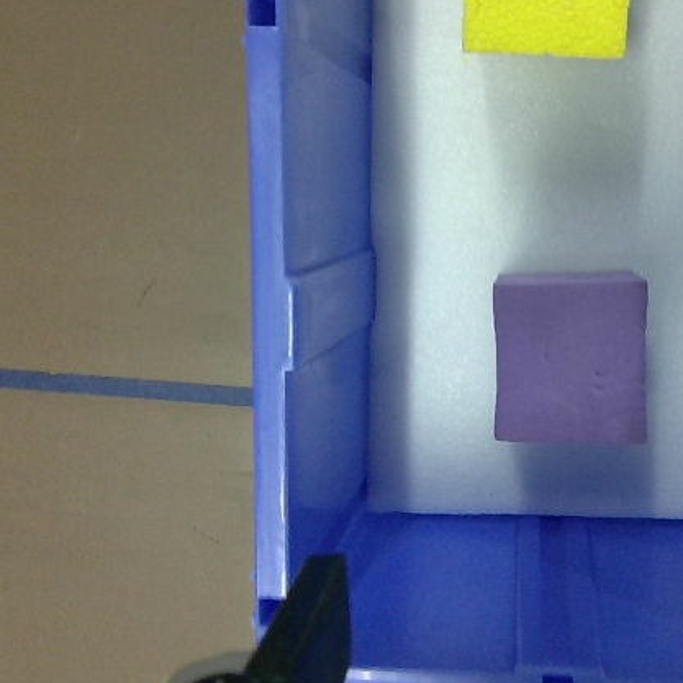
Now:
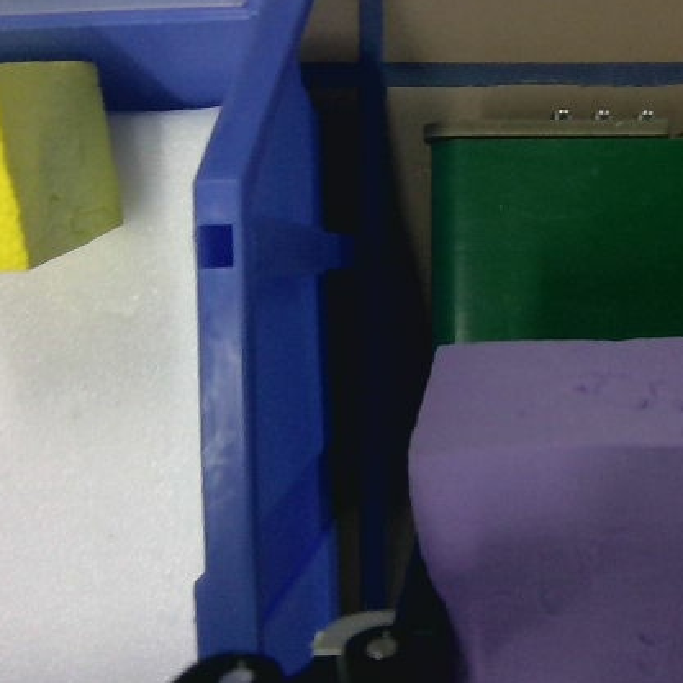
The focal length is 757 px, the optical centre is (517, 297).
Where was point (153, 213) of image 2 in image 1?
[637, 37]
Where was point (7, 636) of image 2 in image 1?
[478, 396]
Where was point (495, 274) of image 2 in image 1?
out of view
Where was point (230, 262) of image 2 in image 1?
out of view
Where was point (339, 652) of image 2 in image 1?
on the gripper
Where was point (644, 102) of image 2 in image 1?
out of view
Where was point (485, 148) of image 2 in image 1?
out of view
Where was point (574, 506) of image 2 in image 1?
out of view
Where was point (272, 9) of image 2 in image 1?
out of view
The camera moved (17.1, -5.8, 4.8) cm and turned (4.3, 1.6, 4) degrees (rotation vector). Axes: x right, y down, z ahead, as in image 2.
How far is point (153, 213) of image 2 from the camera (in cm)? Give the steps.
Match in image 1: (637, 37)
Lens distortion: small
Without the rotation = (637, 37) rotated by (-4.3, -1.6, -4) degrees = (597, 93)
Shift in x = 597 − 153 = 444 px
Pixels from centre = 597 − 517 = 80 px
Depth = (focal length × move right − pixels from centre × move ahead) ÷ shift = (757 × 17.1 − 80 × 4.8) ÷ 444 = (12944.7 − 384) ÷ 444 = 12560.7 ÷ 444 = 28.3 cm
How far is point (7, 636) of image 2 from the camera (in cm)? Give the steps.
Match in image 1: (478, 396)
Lens distortion: small
Without the rotation = (478, 396) rotated by (-4.3, -1.6, -4) degrees = (465, 458)
Shift in x = 465 − 7 = 458 px
Pixels from centre = 465 − 517 = -52 px
Depth = (focal length × move right − pixels from centre × move ahead) ÷ shift = (757 × 17.1 − (-52) × 4.8) ÷ 458 = (12944.7 − (-249.6)) ÷ 458 = 13194.3 ÷ 458 = 28.8 cm
